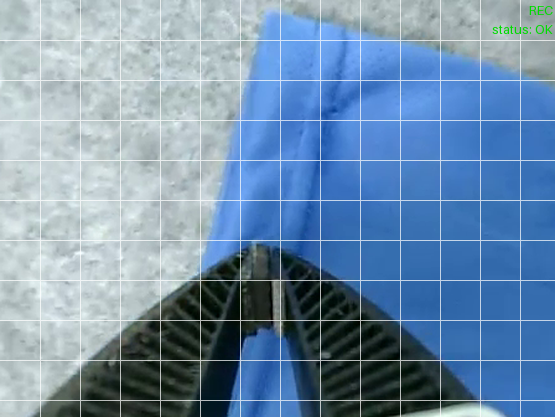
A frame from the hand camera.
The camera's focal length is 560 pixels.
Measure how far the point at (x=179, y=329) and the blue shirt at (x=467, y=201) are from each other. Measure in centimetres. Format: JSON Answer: {"answer_cm": 6.9}
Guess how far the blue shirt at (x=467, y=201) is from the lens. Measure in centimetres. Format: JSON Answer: {"answer_cm": 12.6}
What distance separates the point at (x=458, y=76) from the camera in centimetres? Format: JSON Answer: {"answer_cm": 12.1}
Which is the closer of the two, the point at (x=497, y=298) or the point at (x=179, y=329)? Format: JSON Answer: {"answer": "point at (x=179, y=329)"}
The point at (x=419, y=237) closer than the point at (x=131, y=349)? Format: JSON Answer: {"answer": false}
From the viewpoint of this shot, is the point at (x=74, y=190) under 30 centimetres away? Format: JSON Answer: {"answer": true}
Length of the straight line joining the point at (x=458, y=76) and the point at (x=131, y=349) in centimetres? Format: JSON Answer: {"answer_cm": 8.6}
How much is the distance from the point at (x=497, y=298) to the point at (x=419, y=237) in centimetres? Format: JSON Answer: {"answer_cm": 2.4}
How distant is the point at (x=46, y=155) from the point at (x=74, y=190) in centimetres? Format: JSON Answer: {"answer_cm": 1.0}
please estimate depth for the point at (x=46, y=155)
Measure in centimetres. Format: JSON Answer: {"answer_cm": 13.6}
